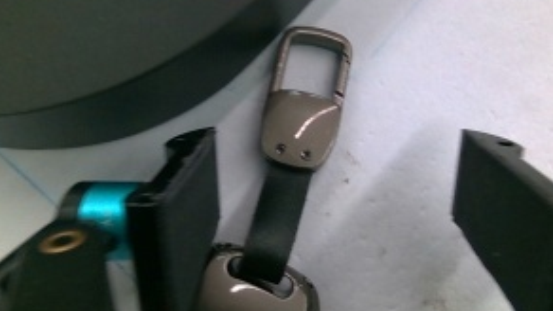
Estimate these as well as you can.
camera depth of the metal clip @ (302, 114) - 11.1 cm.
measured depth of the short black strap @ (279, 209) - 9.9 cm.
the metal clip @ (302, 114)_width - 2.1 cm.
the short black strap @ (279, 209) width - 1.0 cm.
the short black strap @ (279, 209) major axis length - 2.8 cm.
